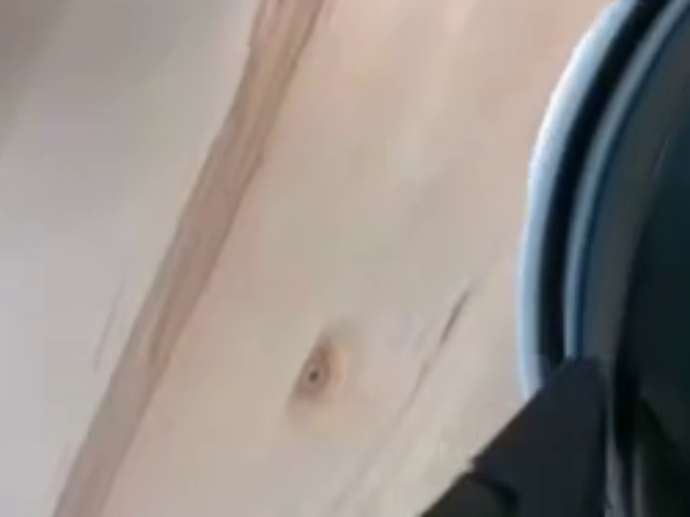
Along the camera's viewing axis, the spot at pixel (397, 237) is 239 mm out.
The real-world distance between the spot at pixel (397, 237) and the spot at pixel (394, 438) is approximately 57 mm.
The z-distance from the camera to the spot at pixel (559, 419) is 83 mm.
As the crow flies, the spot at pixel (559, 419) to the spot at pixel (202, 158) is 169 mm.
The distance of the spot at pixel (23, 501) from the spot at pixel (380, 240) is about 118 mm.
